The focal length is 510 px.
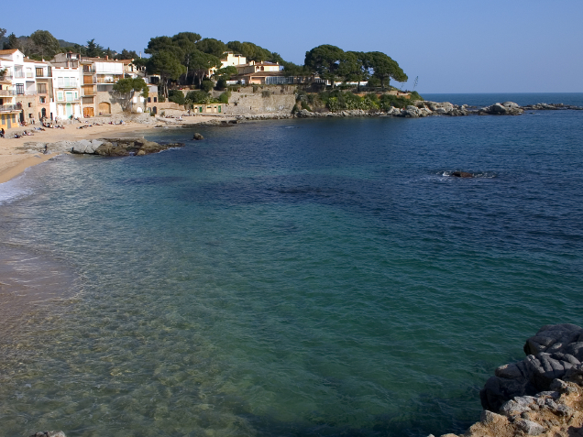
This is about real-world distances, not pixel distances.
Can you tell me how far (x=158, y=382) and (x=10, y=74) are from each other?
67.3m

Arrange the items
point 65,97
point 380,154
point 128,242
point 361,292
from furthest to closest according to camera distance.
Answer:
point 65,97 → point 380,154 → point 128,242 → point 361,292

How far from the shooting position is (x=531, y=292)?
59.0 ft

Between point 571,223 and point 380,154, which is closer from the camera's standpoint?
point 571,223

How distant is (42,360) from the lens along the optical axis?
43.9 ft

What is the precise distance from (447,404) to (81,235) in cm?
1863

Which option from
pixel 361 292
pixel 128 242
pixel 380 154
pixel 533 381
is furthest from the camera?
pixel 380 154

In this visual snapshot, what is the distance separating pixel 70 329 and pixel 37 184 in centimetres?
2451

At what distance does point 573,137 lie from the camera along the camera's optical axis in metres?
68.7

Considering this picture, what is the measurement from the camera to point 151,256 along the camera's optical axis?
2169 cm

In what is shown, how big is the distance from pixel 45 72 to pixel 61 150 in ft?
84.2

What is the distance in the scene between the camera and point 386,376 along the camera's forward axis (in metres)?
13.2

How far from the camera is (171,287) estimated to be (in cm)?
1844

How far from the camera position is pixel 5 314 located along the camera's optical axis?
1565 cm

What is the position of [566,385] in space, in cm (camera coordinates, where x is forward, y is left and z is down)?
(1008, -527, 320)

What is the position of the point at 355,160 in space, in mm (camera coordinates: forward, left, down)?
(50369, -6240, -5697)

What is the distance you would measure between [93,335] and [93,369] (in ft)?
6.10

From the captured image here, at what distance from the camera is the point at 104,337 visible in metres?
14.6

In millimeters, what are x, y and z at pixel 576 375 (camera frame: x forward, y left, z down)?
(10376, -5617, 3097)

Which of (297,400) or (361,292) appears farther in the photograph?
(361,292)

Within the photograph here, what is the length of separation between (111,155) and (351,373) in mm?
44188

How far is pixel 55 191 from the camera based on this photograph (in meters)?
34.0

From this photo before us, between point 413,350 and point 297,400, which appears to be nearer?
point 297,400
